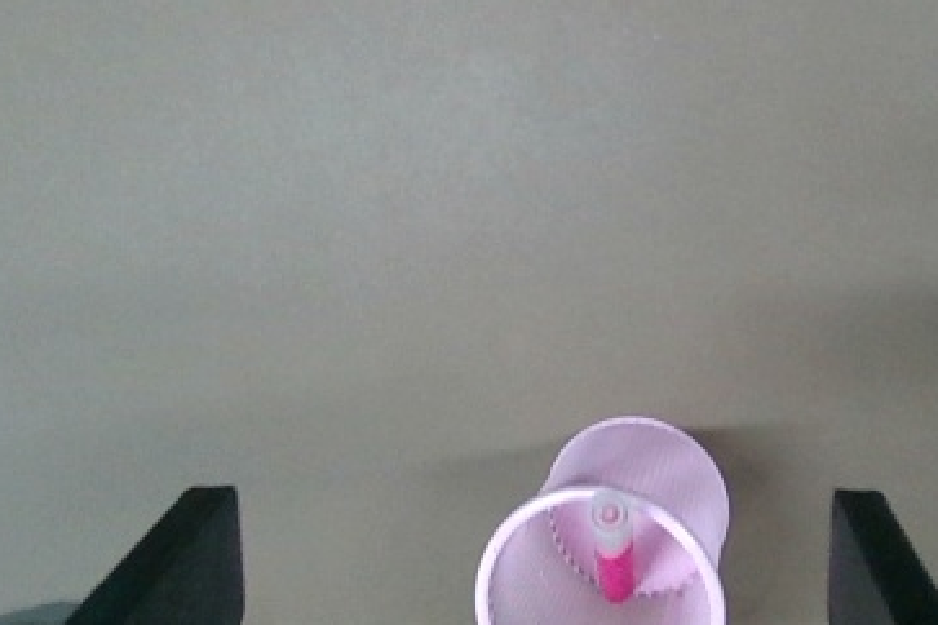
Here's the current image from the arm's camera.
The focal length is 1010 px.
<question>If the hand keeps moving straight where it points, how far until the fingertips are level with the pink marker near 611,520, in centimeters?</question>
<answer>18.1 cm</answer>
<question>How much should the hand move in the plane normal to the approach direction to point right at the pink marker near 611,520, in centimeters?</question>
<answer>1.4 cm right / 7.6 cm down</answer>
